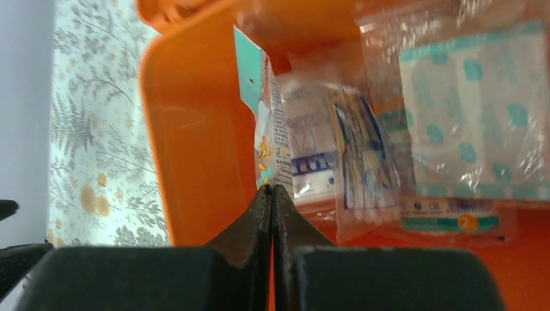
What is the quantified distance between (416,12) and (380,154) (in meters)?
0.083

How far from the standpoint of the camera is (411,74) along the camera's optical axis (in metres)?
0.181

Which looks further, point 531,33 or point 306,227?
point 531,33

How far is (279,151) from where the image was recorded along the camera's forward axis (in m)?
0.146

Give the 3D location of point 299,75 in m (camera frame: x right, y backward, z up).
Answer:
(0.018, -0.230, 0.058)

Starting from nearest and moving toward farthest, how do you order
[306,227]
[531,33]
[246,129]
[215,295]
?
[215,295], [306,227], [531,33], [246,129]

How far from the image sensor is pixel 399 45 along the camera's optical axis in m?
0.181

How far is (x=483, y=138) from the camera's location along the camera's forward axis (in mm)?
167

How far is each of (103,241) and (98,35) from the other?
28.9 cm

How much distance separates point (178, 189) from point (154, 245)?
0.249 meters

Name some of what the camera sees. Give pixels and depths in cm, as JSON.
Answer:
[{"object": "thin teal-and-white packet", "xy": [267, 131], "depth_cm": 14.5}]

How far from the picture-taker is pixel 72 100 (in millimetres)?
463

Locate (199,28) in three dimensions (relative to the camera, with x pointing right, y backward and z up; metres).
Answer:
(-0.041, -0.171, 0.069)

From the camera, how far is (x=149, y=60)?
0.580 feet

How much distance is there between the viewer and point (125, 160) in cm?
41.0

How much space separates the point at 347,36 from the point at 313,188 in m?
0.106

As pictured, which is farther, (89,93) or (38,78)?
(38,78)

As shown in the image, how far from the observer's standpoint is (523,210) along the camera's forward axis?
0.170m
